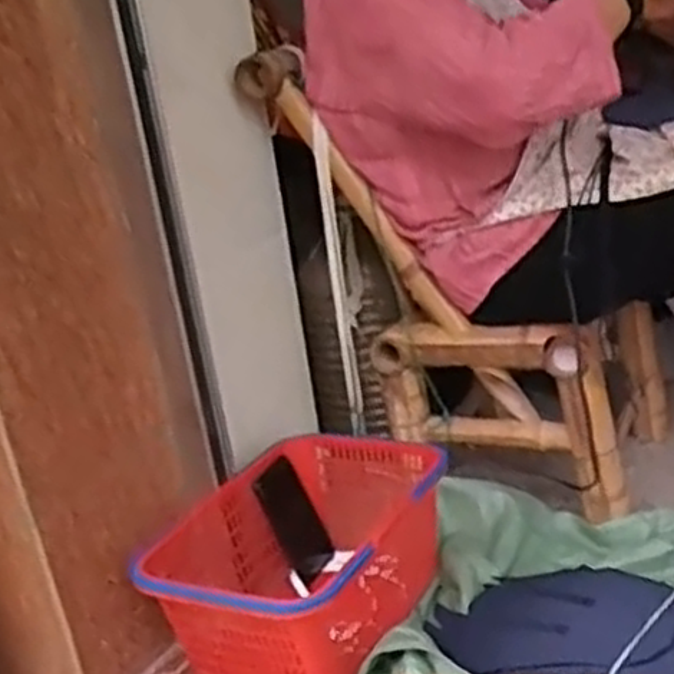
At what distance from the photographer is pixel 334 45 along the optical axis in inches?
46.49

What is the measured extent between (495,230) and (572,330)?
147 millimetres

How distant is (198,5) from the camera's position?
119.0 cm

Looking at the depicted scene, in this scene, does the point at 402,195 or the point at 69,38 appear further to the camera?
the point at 402,195

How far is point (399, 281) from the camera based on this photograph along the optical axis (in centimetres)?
131.7

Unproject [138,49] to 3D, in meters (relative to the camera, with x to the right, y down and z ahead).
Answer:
(-0.192, -0.280, 1.065)

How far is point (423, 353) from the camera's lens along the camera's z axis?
127.4cm

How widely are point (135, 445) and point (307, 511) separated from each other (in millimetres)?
291

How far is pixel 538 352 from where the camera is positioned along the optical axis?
3.941 ft

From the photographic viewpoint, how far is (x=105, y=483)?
3.530 feet

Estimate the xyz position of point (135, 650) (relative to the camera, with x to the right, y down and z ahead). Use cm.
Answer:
(-22.5, 35.2, 112.8)

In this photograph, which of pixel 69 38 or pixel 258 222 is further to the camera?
pixel 258 222

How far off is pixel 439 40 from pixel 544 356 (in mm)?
381

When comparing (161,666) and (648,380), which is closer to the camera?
(161,666)

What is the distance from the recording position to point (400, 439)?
1311 millimetres

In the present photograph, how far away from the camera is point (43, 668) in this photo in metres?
1.086

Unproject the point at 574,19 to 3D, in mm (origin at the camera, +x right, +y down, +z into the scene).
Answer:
(235, -310, 1013)

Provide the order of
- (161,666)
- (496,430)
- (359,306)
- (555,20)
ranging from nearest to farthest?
(555,20) → (161,666) → (496,430) → (359,306)

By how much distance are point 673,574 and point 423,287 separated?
464 mm

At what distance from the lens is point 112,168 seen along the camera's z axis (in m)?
1.053

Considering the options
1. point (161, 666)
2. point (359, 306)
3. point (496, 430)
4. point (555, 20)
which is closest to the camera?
point (555, 20)

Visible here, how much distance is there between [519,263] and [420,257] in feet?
0.429

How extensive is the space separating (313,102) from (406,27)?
208 millimetres
